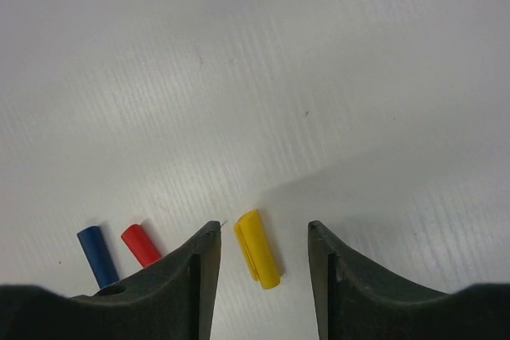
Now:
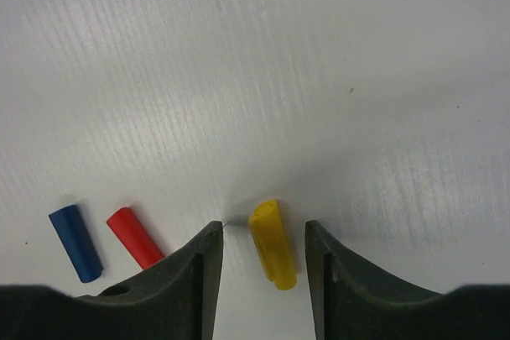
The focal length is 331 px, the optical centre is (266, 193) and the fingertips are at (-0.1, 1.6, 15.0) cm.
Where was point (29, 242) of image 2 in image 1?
[62, 261]
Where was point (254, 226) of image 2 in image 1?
[238, 231]
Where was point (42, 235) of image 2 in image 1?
[72, 254]
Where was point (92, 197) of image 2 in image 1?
[111, 218]
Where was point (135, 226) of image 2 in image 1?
[144, 239]
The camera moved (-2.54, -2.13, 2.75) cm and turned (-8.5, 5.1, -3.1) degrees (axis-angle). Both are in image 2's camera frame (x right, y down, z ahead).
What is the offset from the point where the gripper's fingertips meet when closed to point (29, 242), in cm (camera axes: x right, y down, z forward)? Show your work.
In image 1: (62, 261)
Lens distortion: small
Corrected for the turn = (62, 261) rotated by (8.5, -5.1, 3.1) degrees = (21, 201)
Parallax in y = 201 - 242 = -41 px
Pixels from centre = 201 - 193 = 8 px
Depth = (focal length * move down - pixels from centre * move ahead) / parallax = (331 * (-2.13) - 8 * 2.75) / (-41) = (-705.03 - 22) / (-41) = -727.03 / (-41) = 17.7 cm
Right of the camera ≈ -12.9 cm
Down from the camera ≈ 2.7 cm
Offset = (right, down, depth) - fingertips = (-12.9, 2.7, 17.7) - (-0.1, 1.6, 15.0) = (-12.8, 1.1, 2.7) cm
Between the fingers? no
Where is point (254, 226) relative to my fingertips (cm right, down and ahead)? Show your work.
In image 1: (238, 231)
Lens distortion: small
Corrected for the turn = (238, 231) rotated by (8.5, -5.1, 3.1) degrees = (208, 179)
Parallax in y = 179 - 226 = -47 px
Pixels from centre = 179 - 193 = -14 px
Depth = (focal length * move down - pixels from centre * move ahead) / parallax = (331 * (-2.13) - (-14) * 2.75) / (-47) = (-705.03 - (-38.5)) / (-47) = -666.53 / (-47) = 14.2 cm
Right of the camera = (x - centre x) * depth / focal length = (254 - 266) * 14.2 / 331 = -0.5 cm
Down from the camera = (y - centre y) * depth / focal length = (226 - 193) * 14.2 / 331 = 1.4 cm
Offset = (right, down, depth) - fingertips = (-0.5, 1.4, 14.2) - (-0.1, 1.6, 15.0) = (-0.4, -0.2, -0.8) cm
Between the fingers? yes
